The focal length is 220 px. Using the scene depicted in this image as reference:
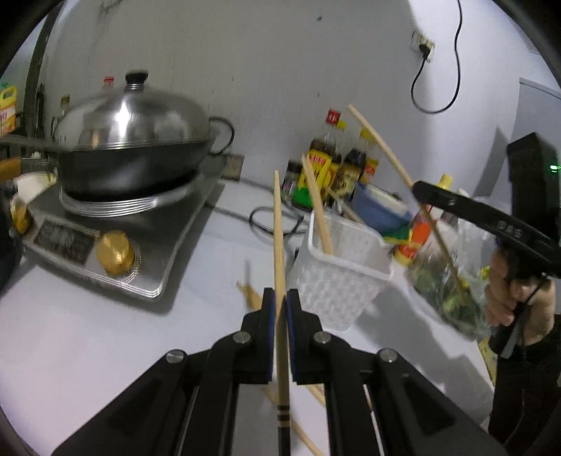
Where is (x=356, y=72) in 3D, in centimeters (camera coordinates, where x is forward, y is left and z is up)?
(43.5, -21.8, 46.4)

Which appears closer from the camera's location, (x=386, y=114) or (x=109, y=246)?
(x=109, y=246)

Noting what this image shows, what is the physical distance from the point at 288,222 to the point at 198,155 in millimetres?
257

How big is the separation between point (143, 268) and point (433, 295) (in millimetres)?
496

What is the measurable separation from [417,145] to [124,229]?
0.793 m

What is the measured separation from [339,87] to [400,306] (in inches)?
22.03

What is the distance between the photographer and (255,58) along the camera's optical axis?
41.0 centimetres

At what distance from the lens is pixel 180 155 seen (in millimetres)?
243

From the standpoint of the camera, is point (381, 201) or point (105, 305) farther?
point (381, 201)

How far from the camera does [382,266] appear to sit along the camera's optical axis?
0.774ft

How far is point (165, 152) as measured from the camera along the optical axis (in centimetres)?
21.7

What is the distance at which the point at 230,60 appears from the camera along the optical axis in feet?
1.338

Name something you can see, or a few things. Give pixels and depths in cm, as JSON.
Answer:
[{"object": "wooden chopstick", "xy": [279, 238], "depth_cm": 16.6}, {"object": "induction cooker", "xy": [105, 224], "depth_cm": 20.4}, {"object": "white plastic basket", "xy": [337, 277], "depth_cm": 21.4}]

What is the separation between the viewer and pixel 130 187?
0.222m

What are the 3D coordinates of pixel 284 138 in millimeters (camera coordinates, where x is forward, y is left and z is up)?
(551, -20, 278)

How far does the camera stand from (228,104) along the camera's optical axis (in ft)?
1.585

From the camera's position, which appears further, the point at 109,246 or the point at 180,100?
the point at 180,100

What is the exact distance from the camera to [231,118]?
50.7 cm
